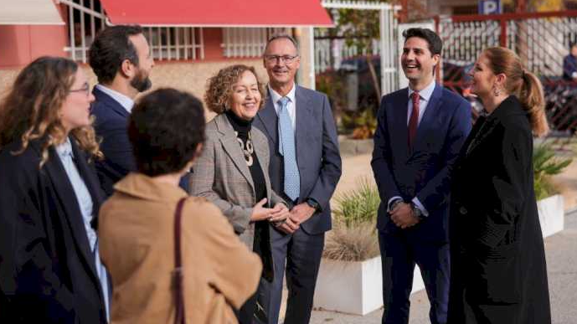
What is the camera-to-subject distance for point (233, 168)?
5.23 meters

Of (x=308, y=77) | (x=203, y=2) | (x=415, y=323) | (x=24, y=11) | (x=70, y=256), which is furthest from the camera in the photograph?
(x=308, y=77)

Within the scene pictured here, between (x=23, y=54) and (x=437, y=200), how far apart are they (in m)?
7.75

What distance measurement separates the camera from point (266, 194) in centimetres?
536

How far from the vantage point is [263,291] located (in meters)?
5.49

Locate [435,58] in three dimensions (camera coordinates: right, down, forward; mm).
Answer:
(819, -580, 5914)

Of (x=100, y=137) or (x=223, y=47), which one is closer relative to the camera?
(x=100, y=137)

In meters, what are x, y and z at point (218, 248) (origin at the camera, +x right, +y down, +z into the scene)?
(-0.21, 0.26, 3.19)

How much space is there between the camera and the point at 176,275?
124 inches

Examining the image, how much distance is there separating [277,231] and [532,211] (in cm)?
137

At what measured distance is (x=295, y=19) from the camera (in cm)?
1493

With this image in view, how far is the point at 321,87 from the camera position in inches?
797

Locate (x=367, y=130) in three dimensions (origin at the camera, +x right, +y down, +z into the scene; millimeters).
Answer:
(1329, -537, 17867)

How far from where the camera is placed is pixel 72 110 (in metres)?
3.90

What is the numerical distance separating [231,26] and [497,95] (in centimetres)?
891

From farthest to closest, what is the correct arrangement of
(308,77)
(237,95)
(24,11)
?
(308,77)
(24,11)
(237,95)

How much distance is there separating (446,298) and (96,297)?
8.15ft

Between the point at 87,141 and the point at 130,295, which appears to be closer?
the point at 130,295

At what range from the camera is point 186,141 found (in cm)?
320

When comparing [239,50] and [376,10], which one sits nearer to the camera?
[239,50]

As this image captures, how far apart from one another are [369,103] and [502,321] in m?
15.6

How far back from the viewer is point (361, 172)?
14630mm

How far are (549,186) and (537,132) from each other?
5.91 metres
